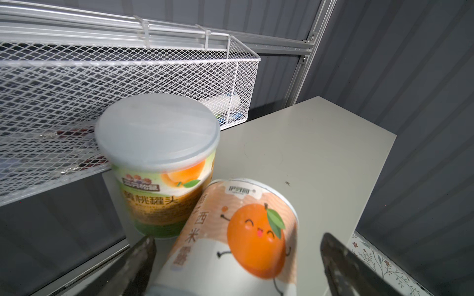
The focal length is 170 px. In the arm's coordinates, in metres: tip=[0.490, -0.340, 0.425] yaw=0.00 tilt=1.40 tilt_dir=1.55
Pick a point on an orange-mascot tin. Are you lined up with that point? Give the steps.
Orange-mascot tin: at (244, 231)
Where the gripper would land if lowered straight down: (235, 244)
Gap right in the image ≈ 0.001 m
Gap up in the image ≈ -0.003 m
Image right, in the arm's axes = (cos(yaw), sin(yaw)) = (cos(0.00), sin(0.00)) = (1.000, 0.000)
Image up, in the arm's axes = (-sin(yaw), cos(yaw)) = (0.000, 1.000)
Move = gap right × image right + gap up × image up = 0.001 × (1.000, 0.000) + (-0.003) × (0.000, 1.000) = (0.001, -0.003) m
Target = tip + move = (0.490, -0.340) + (0.001, -0.003) = (0.491, -0.343) m
Length of the move = √(0.001² + (-0.003)²) = 0.003 m
Lined up (within 0.02 m)? 0.003 < 0.02, so yes
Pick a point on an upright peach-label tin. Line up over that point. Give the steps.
Upright peach-label tin: at (158, 143)
Where the gripper would land if lowered straight down: (235, 244)
Gap right in the image ≈ -0.050 m
Gap up in the image ≈ 0.032 m
Image right, in the arm's axes = (cos(yaw), sin(yaw)) = (cos(0.00), sin(0.00)) = (1.000, 0.000)
Image up, in the arm's axes = (-sin(yaw), cos(yaw)) = (0.000, 1.000)
Move = gap right × image right + gap up × image up = -0.050 × (1.000, 0.000) + 0.032 × (0.000, 1.000) = (-0.050, 0.032) m
Target = tip + move = (0.490, -0.340) + (-0.050, 0.032) = (0.440, -0.308) m
Length of the move = √((-0.050)² + 0.032²) = 0.059 m
Lined up before moving (within 0.02 m)? 0.059 ≥ 0.02, so no
